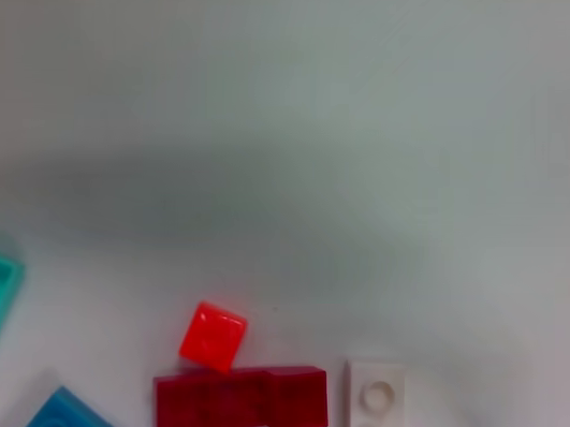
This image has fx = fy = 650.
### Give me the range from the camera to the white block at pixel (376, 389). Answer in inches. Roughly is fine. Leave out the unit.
8

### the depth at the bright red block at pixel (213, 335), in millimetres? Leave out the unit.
192

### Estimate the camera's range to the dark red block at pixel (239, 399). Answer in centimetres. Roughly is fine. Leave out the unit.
19

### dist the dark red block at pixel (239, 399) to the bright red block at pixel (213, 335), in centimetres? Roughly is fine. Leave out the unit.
2

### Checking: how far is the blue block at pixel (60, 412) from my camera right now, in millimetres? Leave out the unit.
187

